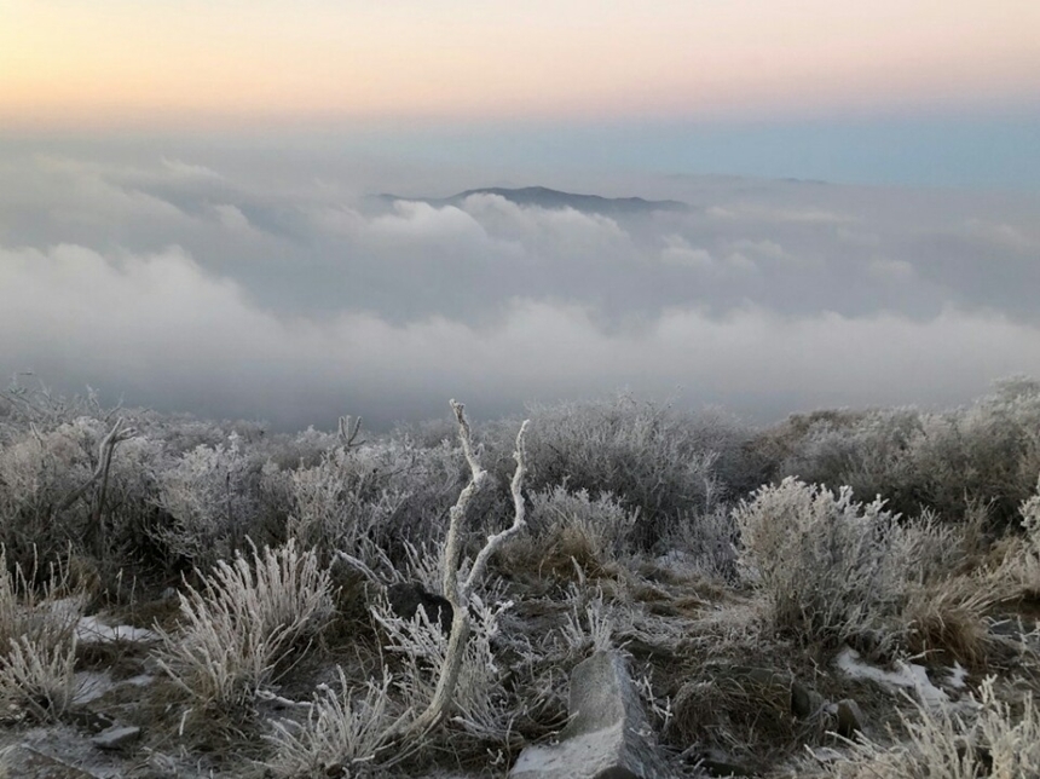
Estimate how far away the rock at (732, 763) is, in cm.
332.6
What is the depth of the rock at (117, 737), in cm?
343.4
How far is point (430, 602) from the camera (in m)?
4.488
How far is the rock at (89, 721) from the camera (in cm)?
353.5
